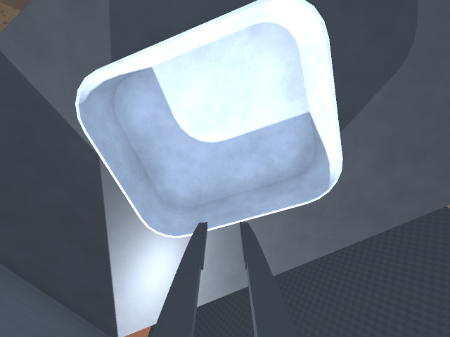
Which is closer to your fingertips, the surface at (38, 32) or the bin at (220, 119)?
That's the bin.
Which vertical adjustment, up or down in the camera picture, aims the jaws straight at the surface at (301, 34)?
Go up to aim at the surface at (301, 34).
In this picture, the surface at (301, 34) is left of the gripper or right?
right
